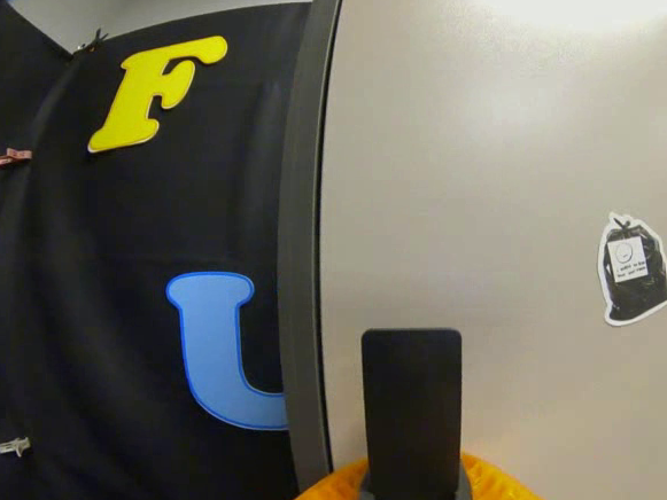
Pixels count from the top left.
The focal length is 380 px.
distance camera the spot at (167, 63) Somewhere near 681 mm.
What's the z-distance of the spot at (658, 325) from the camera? Close to 110 mm.
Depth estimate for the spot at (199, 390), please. Estimated at 548 mm.
